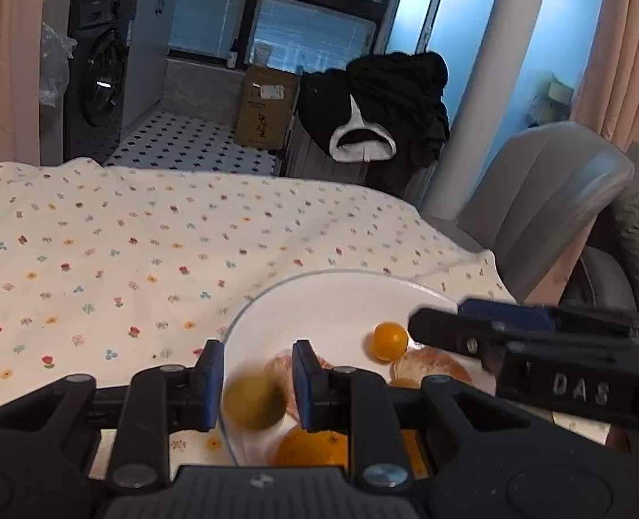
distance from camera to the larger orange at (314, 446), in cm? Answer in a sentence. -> From the lens, the larger orange at (314, 446) is about 17 centimeters away.
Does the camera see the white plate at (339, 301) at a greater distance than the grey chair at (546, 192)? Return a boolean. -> False
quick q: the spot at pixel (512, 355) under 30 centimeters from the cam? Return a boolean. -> True
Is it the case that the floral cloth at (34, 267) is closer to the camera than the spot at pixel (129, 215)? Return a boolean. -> True
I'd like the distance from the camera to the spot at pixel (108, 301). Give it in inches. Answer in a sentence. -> The distance between the lens and the spot at pixel (108, 301) is 10 inches.
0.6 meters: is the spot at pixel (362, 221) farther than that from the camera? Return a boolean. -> False
